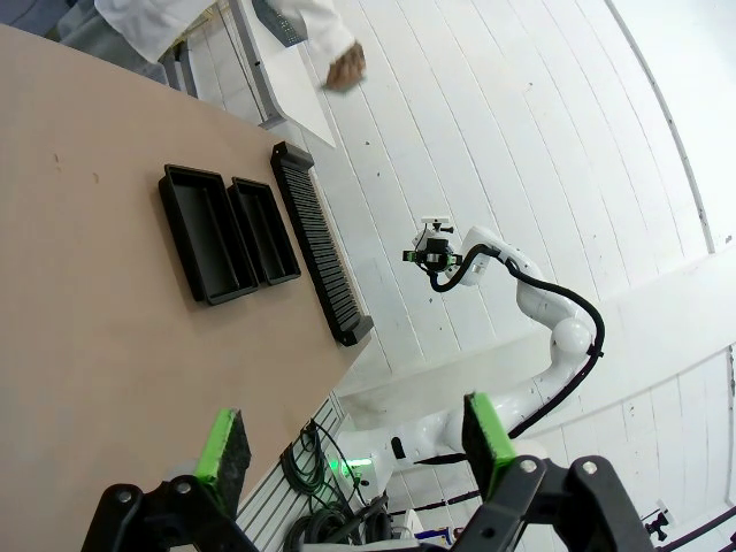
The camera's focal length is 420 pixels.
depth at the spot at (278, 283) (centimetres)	67
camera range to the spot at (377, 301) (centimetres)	215
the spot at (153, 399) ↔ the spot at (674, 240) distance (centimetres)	221
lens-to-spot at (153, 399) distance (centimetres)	37
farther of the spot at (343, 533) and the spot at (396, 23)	spot at (396, 23)
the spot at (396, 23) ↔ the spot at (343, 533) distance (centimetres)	229
